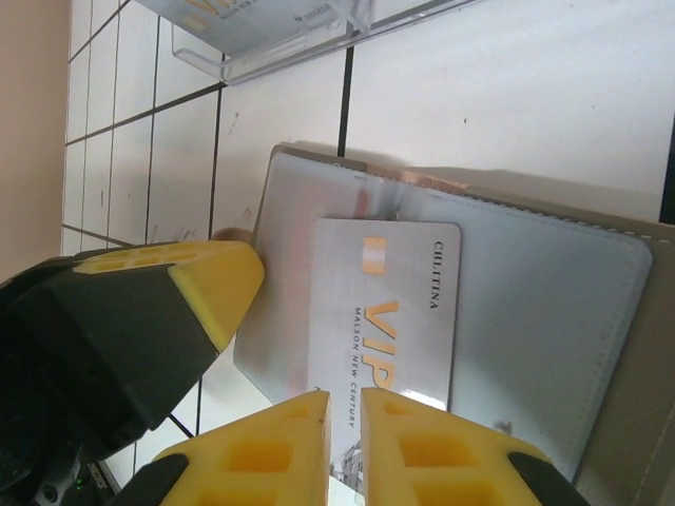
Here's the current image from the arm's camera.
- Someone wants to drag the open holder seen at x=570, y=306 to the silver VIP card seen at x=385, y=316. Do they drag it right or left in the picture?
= left
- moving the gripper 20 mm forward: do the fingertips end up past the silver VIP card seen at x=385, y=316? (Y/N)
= N
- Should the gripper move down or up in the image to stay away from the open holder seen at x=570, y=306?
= down
